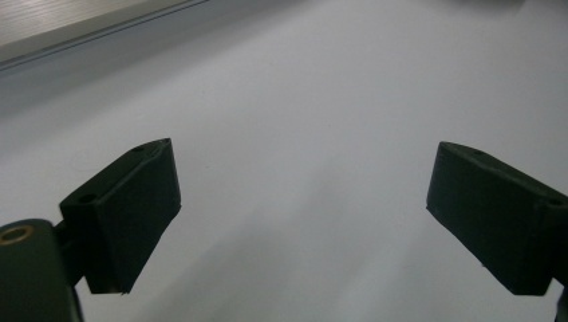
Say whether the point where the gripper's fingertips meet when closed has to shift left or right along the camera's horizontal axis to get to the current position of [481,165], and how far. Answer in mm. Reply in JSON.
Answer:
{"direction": "right", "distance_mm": 48}

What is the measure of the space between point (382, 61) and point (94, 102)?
0.21 metres

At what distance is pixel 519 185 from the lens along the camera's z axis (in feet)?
0.22

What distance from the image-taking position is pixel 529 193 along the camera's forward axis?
6.5 centimetres

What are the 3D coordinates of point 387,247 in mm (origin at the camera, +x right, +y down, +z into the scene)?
(51, 43, 144)

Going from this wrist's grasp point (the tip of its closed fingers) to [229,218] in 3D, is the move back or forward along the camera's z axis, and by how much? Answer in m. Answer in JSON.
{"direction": "forward", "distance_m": 0.035}

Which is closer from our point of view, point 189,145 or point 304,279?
point 304,279

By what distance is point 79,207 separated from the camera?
6.2 cm

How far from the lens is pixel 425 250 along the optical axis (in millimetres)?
146

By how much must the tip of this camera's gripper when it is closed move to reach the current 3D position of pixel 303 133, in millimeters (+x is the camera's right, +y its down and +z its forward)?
(7, -12, 72)

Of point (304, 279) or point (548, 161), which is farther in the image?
point (548, 161)

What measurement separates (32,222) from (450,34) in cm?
33.3

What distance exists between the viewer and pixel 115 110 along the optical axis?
0.17 meters

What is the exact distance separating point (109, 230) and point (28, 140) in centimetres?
13.2

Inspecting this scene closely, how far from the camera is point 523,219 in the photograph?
66 mm

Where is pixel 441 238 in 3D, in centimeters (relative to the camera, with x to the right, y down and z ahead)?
(8.2, 4.0, 15.1)

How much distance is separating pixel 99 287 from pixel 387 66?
0.770 ft

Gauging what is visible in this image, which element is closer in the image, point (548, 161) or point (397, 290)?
point (397, 290)

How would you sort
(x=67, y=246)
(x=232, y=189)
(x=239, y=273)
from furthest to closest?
(x=232, y=189), (x=239, y=273), (x=67, y=246)

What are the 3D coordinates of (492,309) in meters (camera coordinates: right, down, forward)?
(0.096, 0.068, 0.133)

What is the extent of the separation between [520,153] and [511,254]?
16.8 centimetres

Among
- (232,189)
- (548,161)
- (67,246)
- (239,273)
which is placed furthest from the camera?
(548,161)

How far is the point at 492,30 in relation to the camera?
0.962ft

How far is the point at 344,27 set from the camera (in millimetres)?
259

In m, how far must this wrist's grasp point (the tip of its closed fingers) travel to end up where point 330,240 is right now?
0.06

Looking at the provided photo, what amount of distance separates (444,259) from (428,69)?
162 mm

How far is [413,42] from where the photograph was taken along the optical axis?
0.26 meters
